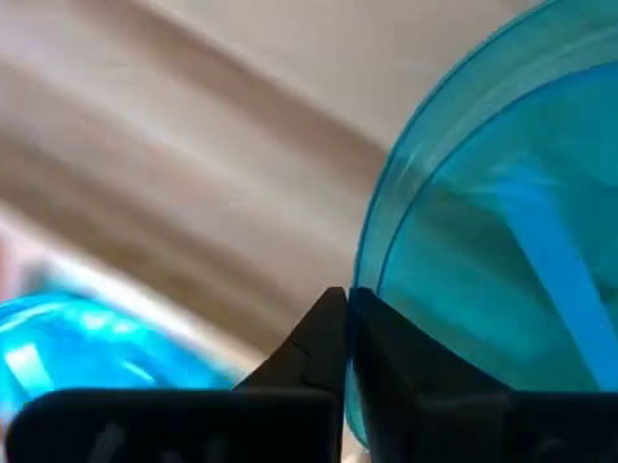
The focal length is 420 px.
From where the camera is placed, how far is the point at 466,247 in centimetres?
14.6

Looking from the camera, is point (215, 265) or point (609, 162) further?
point (215, 265)

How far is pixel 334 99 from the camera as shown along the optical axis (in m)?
0.132

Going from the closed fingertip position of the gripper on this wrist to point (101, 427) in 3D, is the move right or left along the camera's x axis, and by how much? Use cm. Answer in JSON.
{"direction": "left", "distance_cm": 2.9}

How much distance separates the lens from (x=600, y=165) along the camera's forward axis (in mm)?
121

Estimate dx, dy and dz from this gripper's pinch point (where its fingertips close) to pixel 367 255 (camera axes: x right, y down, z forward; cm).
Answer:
(1.1, -1.1, 4.9)

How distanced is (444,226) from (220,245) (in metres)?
0.090

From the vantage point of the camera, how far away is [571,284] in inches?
5.54

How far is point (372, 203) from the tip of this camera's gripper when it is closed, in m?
0.050

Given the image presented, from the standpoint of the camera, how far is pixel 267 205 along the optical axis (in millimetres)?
159

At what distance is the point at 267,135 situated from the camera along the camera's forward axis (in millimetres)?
145

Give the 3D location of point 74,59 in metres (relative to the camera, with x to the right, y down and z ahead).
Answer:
(-0.084, -0.062, 0.150)

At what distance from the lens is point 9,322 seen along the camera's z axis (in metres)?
0.207

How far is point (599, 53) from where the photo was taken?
0.110 meters

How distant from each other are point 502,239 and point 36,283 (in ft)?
0.755

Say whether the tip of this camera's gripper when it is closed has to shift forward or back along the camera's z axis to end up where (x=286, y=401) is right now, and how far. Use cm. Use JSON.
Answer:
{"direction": "back", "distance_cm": 7.5}

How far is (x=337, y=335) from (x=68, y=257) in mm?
179

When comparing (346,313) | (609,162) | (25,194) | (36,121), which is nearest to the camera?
(346,313)

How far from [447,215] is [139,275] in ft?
0.436

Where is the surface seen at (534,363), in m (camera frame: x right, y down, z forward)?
(0.086, 0.050, 0.156)

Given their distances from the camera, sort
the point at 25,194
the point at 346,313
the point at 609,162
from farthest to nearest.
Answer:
1. the point at 25,194
2. the point at 609,162
3. the point at 346,313

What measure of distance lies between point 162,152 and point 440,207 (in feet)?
0.344

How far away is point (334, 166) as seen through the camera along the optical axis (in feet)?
0.473

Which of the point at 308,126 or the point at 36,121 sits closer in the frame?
the point at 308,126

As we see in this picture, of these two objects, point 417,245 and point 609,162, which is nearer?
point 609,162

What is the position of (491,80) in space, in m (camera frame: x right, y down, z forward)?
(0.053, -0.044, 0.120)
